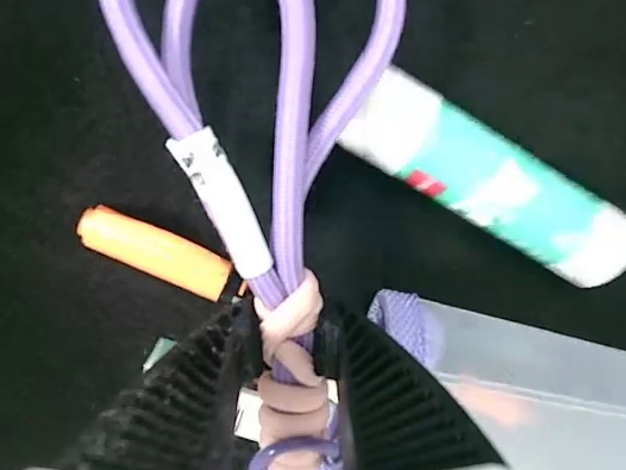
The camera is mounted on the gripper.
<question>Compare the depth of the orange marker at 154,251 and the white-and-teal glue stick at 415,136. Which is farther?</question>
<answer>The orange marker</answer>
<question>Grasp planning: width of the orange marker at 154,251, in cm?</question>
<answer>1.3 centimetres</answer>
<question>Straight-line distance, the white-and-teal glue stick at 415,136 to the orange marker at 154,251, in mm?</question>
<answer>77 millimetres</answer>
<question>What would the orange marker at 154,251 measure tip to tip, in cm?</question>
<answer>4.9 centimetres</answer>
